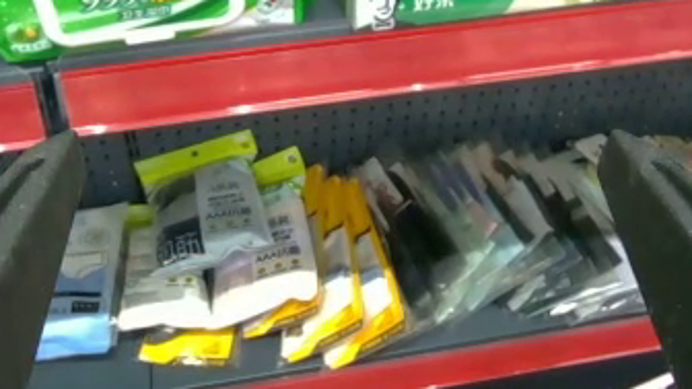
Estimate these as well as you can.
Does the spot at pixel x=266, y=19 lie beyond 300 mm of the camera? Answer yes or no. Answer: yes
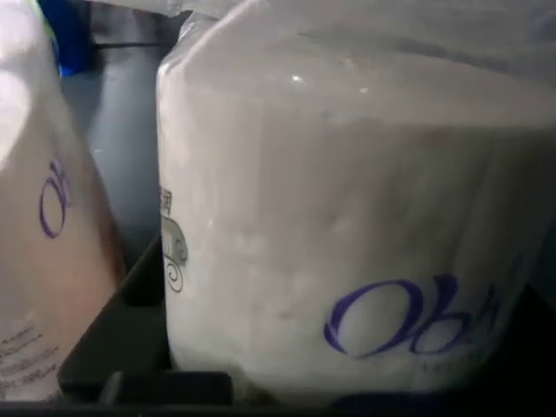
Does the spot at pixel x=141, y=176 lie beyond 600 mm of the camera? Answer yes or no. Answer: no
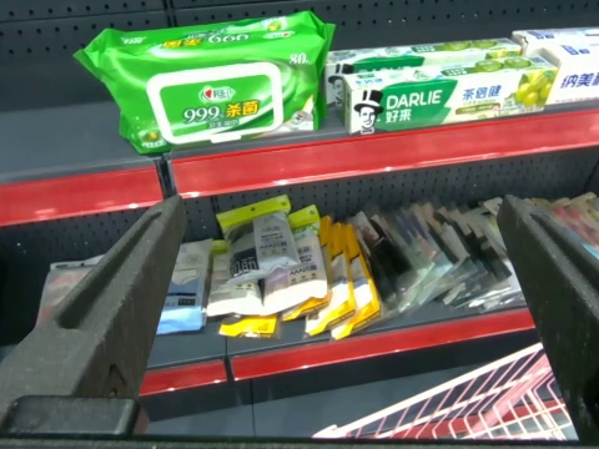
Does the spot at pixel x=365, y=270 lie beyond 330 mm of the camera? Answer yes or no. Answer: yes
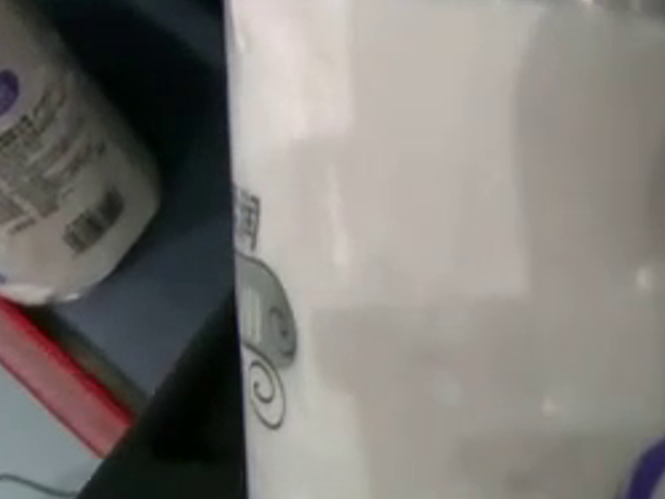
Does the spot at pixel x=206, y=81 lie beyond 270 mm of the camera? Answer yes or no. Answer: yes
